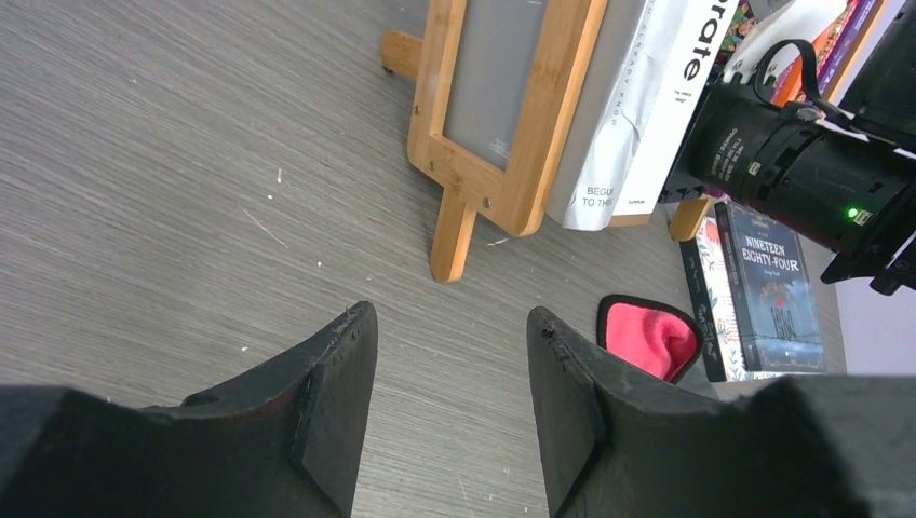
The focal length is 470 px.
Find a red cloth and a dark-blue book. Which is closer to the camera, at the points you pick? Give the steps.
Red cloth: pixel (647, 331), depth: about 47.5 cm
Dark-blue book: pixel (762, 245), depth: about 58.7 cm
Compare the depths: 47.5 < 58.7
Answer: red cloth
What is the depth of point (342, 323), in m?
0.127
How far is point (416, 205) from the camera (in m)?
0.376
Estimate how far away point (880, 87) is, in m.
0.218
